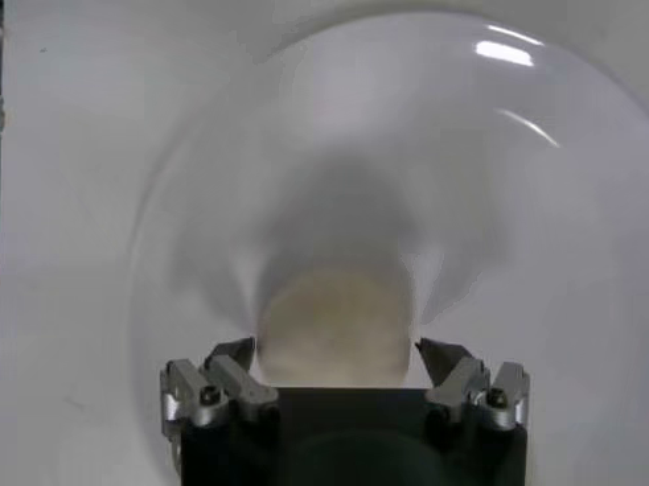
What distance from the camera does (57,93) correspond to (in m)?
0.241

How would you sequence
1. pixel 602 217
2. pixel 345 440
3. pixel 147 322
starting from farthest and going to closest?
pixel 602 217, pixel 147 322, pixel 345 440

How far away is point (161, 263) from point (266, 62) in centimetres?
11.9

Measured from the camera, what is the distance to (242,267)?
23.9 cm

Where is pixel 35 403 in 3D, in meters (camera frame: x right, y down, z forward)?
(-0.162, 0.090, 0.237)

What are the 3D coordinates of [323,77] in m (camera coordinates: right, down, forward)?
(-0.001, -0.088, 0.231)

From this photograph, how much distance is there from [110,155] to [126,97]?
1.35 inches

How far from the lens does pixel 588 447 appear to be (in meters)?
0.254

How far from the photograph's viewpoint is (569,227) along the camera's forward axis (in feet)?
0.834

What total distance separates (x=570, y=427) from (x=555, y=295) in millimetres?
78

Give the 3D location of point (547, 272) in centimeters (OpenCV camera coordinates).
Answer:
(13.0, 1.7, 25.4)

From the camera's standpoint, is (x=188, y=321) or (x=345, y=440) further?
(x=188, y=321)

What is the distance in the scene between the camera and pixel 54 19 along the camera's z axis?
0.241 metres

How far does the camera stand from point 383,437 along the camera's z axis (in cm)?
13.2

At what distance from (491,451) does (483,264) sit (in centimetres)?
13.3

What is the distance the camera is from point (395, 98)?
238mm

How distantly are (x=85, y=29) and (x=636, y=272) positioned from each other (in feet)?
1.142

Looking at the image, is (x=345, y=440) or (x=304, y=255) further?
(x=304, y=255)

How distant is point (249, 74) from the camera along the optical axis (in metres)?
0.224

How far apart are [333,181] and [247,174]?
0.048 meters

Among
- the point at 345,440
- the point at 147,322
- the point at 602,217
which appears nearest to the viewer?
the point at 345,440

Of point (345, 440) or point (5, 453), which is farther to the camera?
point (5, 453)

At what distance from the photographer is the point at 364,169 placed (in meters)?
0.244
